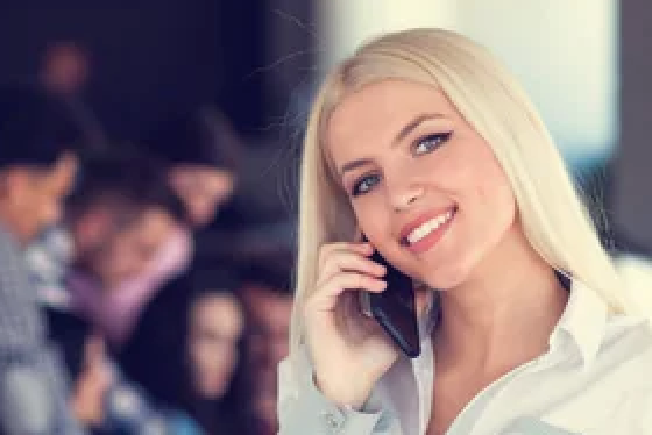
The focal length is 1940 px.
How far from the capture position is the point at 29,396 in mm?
5095

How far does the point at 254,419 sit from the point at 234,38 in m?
2.94

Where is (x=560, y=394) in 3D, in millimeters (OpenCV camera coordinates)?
(266, 201, 2213)

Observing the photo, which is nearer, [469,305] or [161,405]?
[469,305]

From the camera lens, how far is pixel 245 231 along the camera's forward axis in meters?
7.53

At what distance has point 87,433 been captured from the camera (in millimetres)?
5656

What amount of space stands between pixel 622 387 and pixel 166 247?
14.4ft

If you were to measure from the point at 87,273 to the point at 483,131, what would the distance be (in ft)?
13.7

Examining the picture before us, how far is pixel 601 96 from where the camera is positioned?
791 cm

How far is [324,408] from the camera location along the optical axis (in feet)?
7.58

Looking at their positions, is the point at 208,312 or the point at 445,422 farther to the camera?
the point at 208,312

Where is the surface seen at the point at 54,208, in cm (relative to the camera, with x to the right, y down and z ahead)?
(-76, -3, 541)

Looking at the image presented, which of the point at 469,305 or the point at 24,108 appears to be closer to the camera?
the point at 469,305

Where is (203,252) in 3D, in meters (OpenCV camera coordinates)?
(-0.45, 0.13, 7.08)

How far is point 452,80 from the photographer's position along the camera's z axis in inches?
88.3

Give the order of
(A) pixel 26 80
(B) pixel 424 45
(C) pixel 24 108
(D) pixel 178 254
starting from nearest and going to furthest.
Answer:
(B) pixel 424 45, (C) pixel 24 108, (D) pixel 178 254, (A) pixel 26 80

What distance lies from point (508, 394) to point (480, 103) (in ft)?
1.10

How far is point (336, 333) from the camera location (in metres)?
2.34

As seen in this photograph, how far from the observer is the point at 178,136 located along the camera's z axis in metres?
6.78

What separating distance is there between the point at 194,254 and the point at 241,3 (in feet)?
6.46

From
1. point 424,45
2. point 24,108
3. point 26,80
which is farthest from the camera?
point 26,80

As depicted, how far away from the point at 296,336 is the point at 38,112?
3134 mm

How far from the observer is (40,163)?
5.25m
